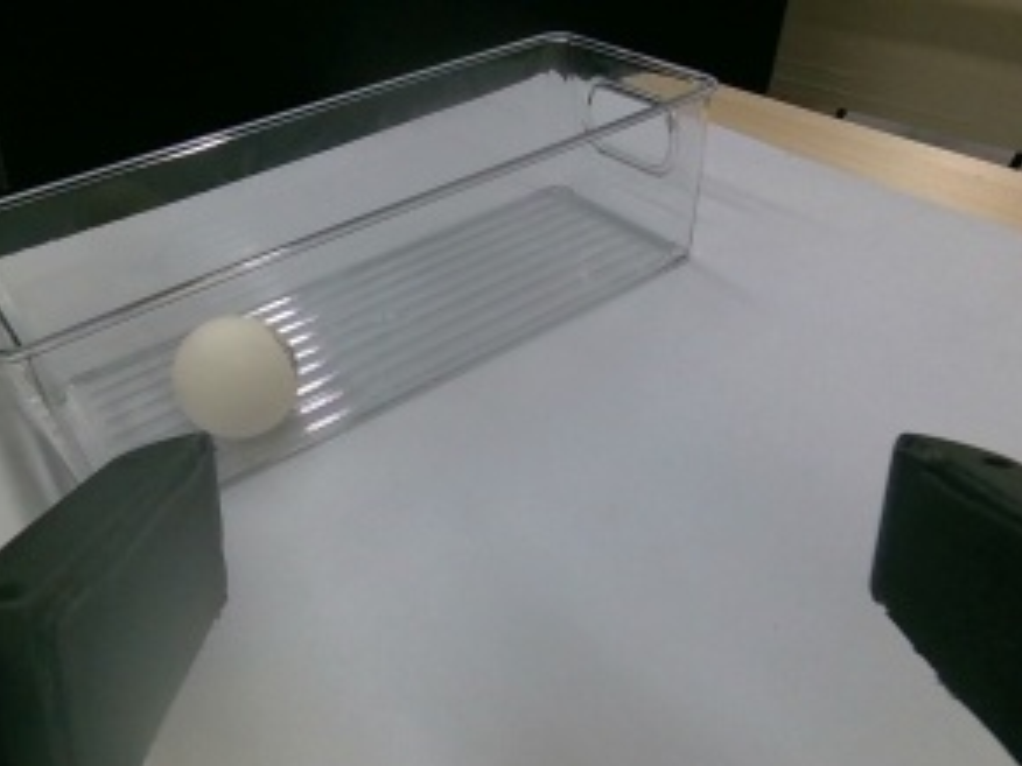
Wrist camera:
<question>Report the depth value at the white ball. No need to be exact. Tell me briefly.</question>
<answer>23 centimetres from the camera.</answer>
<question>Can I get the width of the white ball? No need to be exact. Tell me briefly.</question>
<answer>4 centimetres, roughly.</answer>
